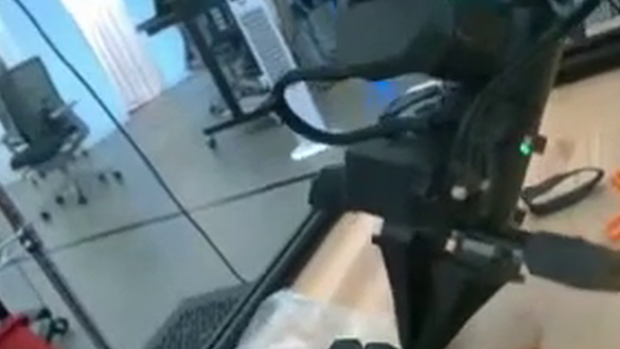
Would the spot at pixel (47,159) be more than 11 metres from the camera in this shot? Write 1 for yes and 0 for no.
0
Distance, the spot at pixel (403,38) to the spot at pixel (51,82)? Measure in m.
4.607 metres.
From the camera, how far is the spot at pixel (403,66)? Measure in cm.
32.9 centimetres.
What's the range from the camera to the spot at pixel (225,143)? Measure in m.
4.808 metres.
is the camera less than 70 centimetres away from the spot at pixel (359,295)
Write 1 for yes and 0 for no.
1
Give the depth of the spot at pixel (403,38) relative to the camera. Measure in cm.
32.7 centimetres.
